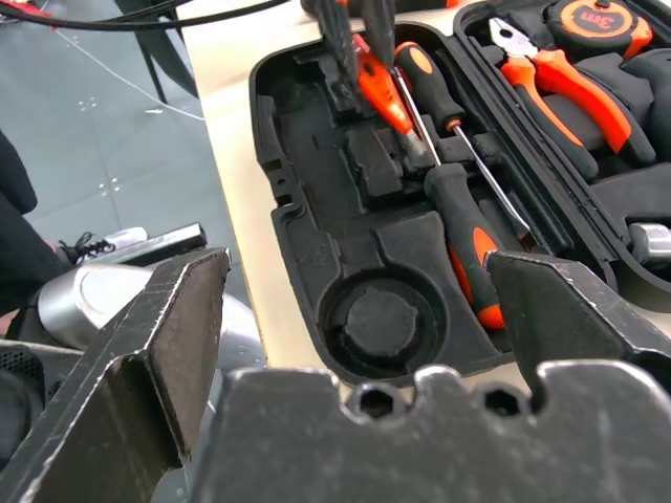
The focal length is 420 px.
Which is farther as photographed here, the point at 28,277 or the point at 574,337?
the point at 28,277

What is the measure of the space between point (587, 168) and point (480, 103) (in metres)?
0.07

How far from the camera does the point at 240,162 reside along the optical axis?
27.9 cm

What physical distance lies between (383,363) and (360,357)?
11 mm

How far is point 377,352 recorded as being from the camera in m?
0.19

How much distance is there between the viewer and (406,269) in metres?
0.20

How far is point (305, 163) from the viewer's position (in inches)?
10.50

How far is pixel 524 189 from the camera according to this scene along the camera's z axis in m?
0.22

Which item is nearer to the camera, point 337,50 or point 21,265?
point 337,50

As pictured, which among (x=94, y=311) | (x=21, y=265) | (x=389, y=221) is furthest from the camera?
(x=21, y=265)

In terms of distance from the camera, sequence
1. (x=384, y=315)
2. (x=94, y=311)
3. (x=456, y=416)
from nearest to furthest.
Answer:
(x=456, y=416)
(x=384, y=315)
(x=94, y=311)

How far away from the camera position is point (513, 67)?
26.4 centimetres

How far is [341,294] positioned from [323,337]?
1.03 inches

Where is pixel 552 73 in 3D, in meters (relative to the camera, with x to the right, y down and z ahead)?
(0.140, -0.111, 0.264)

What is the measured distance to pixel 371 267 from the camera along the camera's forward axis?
0.21 metres

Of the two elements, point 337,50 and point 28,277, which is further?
point 28,277

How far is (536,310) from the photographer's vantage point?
8.1cm

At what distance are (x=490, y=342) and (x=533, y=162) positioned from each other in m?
0.10

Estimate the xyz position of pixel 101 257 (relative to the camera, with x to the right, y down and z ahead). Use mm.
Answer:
(-620, 24, 1110)

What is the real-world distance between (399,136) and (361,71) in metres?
0.05

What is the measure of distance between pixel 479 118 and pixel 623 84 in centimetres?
9.0

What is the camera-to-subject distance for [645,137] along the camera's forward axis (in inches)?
9.02

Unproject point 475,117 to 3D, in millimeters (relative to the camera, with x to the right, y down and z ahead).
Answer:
(88, -80, 254)
